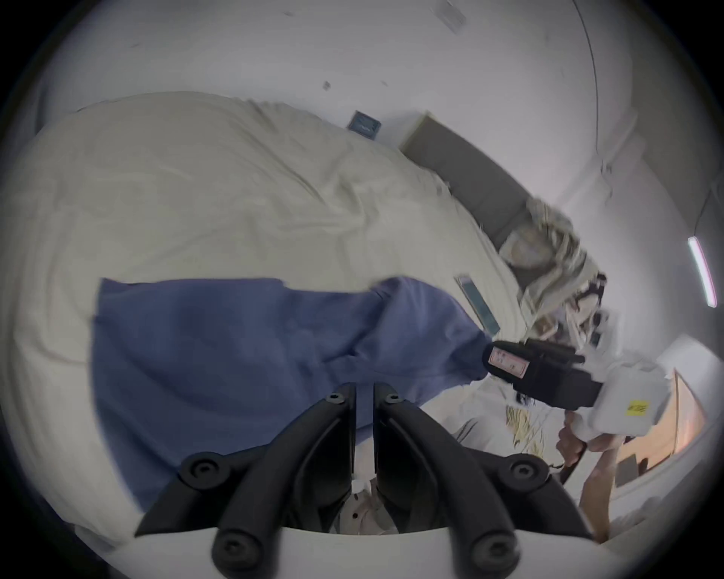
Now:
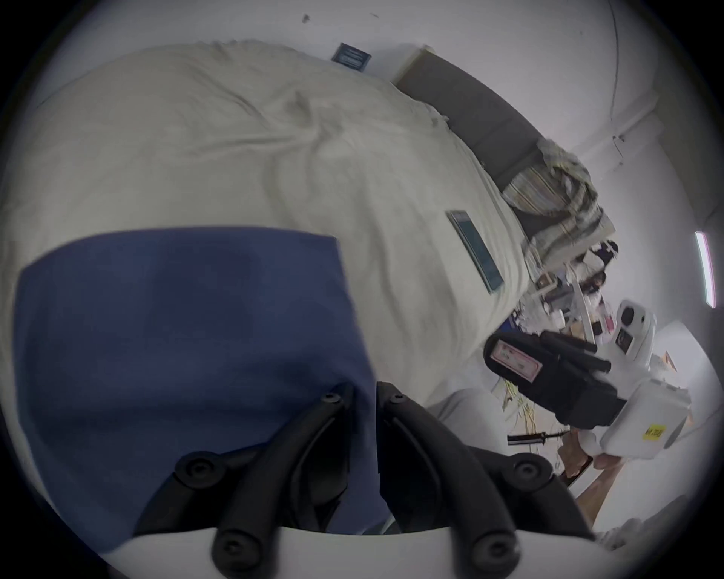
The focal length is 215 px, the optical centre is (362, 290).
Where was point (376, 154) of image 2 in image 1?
[402, 233]
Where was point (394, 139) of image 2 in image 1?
[412, 216]
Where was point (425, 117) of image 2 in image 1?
[431, 185]
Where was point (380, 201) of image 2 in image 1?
[409, 273]
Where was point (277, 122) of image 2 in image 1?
[335, 206]
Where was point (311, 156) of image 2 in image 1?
[363, 238]
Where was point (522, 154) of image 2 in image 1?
[514, 214]
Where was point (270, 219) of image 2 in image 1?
[347, 287]
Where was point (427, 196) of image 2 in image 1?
[439, 265]
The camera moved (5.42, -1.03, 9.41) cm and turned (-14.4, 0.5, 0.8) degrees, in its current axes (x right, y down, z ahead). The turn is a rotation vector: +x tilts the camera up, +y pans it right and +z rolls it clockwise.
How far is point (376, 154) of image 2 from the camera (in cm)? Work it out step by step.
In image 1: (402, 233)
Lens distortion: too large to triangulate
Depth ≈ 28.6 cm
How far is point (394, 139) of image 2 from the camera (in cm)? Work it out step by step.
In image 1: (412, 216)
Lens distortion: too large to triangulate
Depth ≈ 34.7 cm
